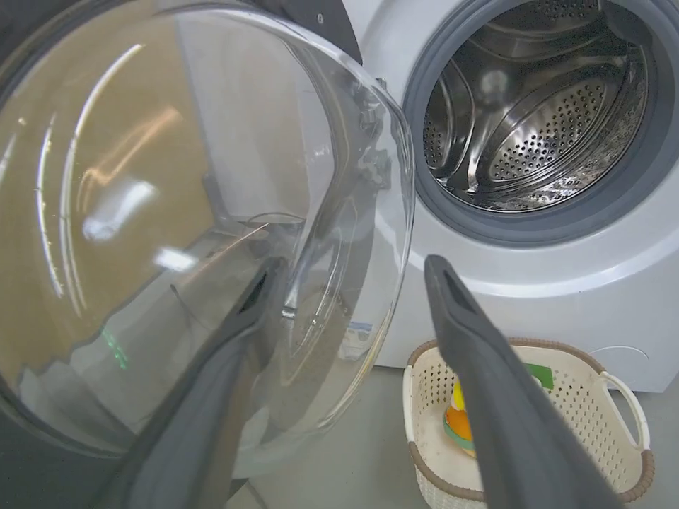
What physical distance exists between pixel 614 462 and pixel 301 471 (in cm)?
45.7

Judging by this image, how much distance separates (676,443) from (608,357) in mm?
184

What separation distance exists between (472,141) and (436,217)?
38.2 centimetres

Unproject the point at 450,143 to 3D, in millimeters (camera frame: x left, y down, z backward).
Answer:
(-260, -259, -789)

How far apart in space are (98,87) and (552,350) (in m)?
0.63

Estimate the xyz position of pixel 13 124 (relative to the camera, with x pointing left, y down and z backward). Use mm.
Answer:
(135, -54, -144)

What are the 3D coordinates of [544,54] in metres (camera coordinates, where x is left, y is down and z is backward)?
(-0.406, -0.399, -0.638)

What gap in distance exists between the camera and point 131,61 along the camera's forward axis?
16.9 cm

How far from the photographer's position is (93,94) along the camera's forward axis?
16.1 centimetres

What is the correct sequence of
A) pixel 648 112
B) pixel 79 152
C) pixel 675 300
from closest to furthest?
pixel 79 152
pixel 648 112
pixel 675 300

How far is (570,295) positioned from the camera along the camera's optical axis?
0.49m

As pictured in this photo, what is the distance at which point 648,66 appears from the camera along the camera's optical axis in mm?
346

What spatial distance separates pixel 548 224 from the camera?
1.547 ft

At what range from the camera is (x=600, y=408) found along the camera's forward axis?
475 millimetres

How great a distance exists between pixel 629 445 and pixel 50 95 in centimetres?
63.8

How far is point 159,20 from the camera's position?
0.17 metres

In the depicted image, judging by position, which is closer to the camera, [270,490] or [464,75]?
[270,490]

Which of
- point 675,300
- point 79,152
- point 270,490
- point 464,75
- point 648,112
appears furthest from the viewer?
point 464,75

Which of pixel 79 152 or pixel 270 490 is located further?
pixel 270 490

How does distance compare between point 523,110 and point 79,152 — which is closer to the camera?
point 79,152

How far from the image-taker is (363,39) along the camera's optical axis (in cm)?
38.1

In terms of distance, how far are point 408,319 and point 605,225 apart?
1.075 ft

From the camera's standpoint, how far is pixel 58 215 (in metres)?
0.16
